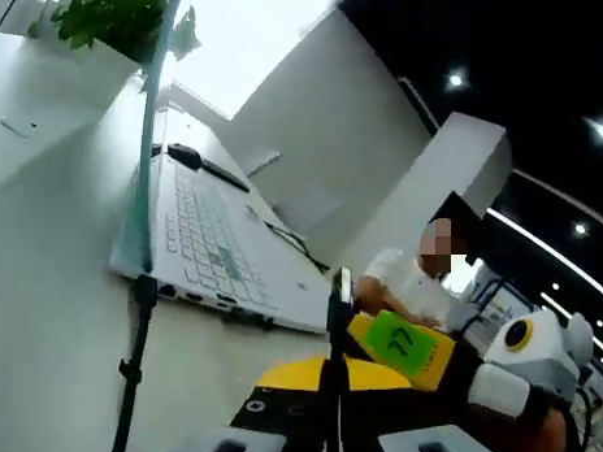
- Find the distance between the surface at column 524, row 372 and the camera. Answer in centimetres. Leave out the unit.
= 11.2
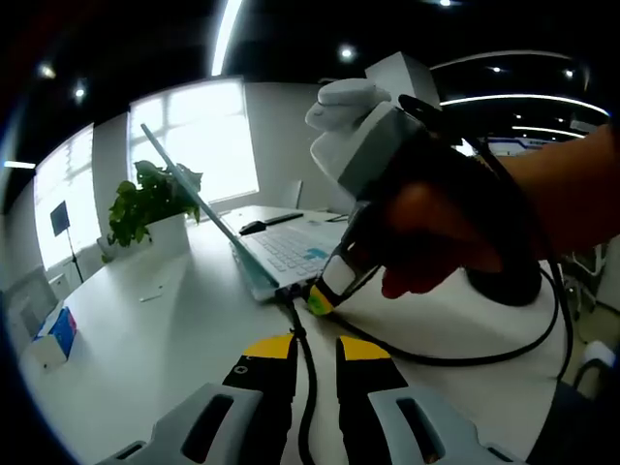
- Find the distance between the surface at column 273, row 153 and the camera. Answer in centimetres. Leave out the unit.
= 256.5
